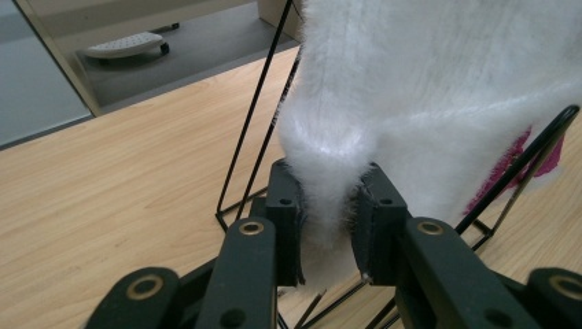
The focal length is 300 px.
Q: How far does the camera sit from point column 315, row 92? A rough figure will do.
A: approx. 78 millimetres
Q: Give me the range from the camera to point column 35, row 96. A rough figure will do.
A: approx. 1099 millimetres
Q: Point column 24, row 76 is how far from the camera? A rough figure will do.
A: approx. 1044 millimetres
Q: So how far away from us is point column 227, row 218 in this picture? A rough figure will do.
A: approx. 280 millimetres
